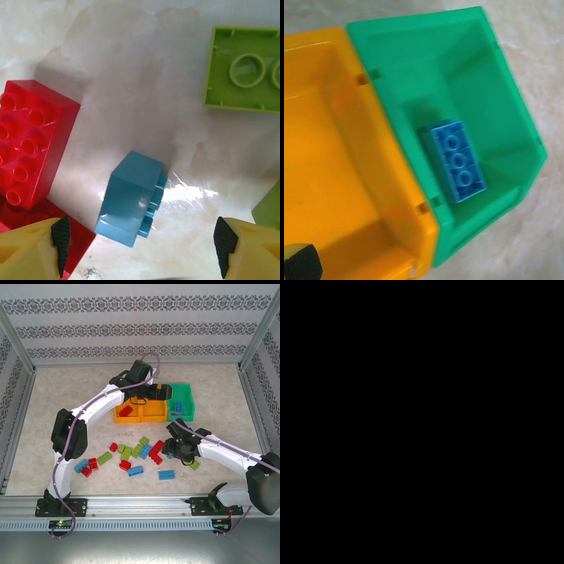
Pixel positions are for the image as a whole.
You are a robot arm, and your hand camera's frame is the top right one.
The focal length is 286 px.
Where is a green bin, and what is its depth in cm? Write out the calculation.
Location: (504, 103)
Edges: (419, 15), (494, 221)
Span in the image = sqrt((494 - 419)**2 + (221 - 15)**2) = 219 px
True span ~ 18.2 cm
Depth = focal length * true span / span in the image = 286 * 18.2 / 219 = 23.8 cm
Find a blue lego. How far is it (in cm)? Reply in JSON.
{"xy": [454, 160], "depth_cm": 24.5}
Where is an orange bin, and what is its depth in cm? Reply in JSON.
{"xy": [295, 162], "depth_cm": 21.3}
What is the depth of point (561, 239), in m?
0.356
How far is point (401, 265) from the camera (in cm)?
20.2
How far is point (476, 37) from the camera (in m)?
0.245
